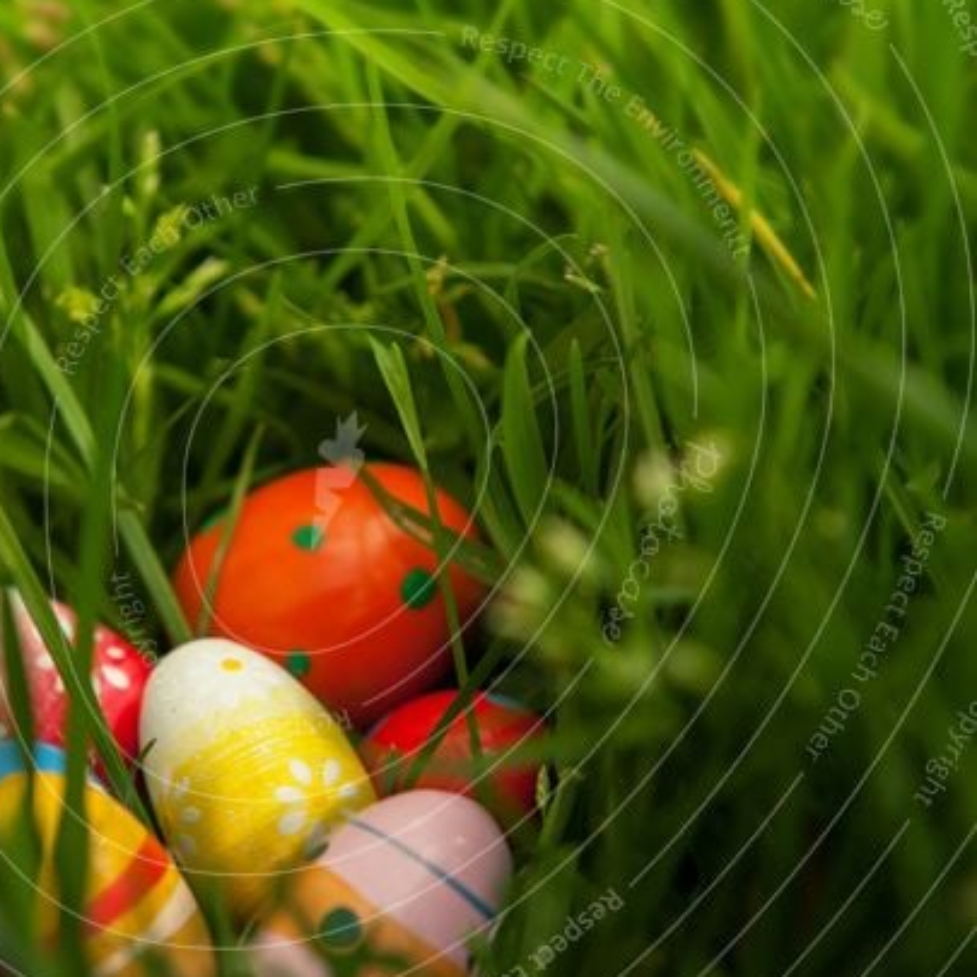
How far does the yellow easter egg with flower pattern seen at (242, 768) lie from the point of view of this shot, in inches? 17.7 inches.
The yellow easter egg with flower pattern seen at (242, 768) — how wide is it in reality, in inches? 1.1 inches.
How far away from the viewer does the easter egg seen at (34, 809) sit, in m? 0.421 metres.
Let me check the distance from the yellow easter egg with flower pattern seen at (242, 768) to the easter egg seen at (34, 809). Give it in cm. 3.9 centimetres.
